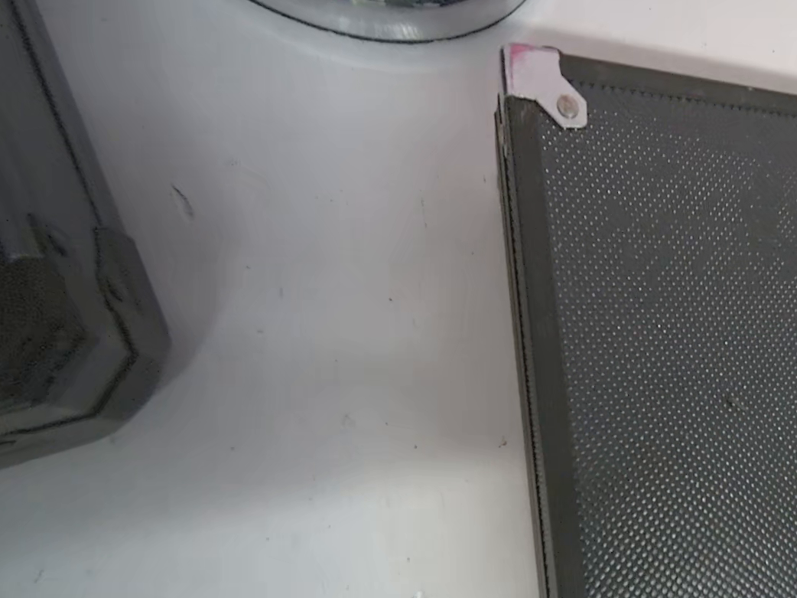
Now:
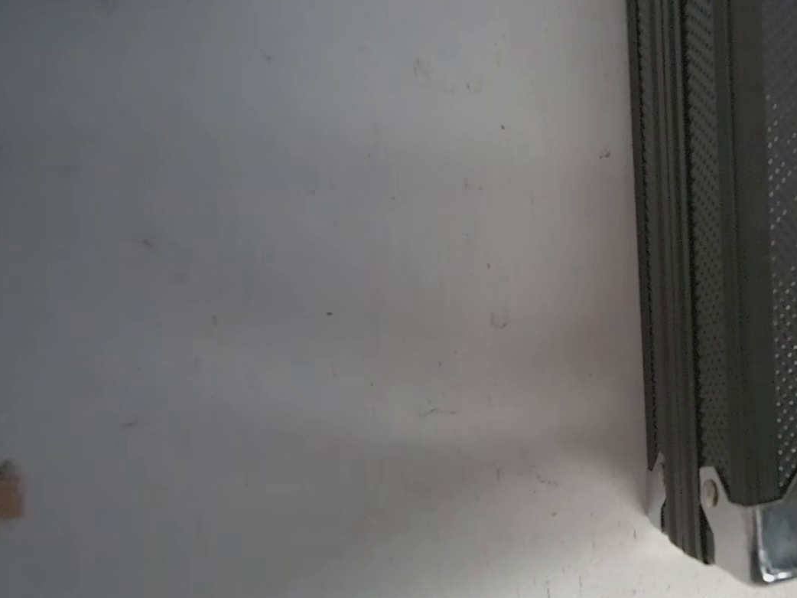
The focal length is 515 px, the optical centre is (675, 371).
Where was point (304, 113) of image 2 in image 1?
[260, 482]
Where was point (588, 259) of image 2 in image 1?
[490, 532]
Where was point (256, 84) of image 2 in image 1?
[226, 471]
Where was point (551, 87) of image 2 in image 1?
[452, 404]
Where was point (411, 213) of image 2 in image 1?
[344, 534]
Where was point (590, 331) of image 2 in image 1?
[496, 591]
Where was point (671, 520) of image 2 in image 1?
out of view
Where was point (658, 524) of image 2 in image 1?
out of view
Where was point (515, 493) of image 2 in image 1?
out of view
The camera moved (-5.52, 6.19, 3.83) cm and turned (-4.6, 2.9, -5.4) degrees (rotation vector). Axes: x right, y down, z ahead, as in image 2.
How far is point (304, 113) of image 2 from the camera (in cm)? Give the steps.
Same point in image 1: (260, 482)
Lens distortion: small, but non-square pixels can throw off triangulation
Estimated depth ≈ 11.7 cm
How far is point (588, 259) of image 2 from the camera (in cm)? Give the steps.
Same point in image 1: (490, 532)
Lens distortion: small, but non-square pixels can throw off triangulation
Estimated depth ≈ 14.6 cm
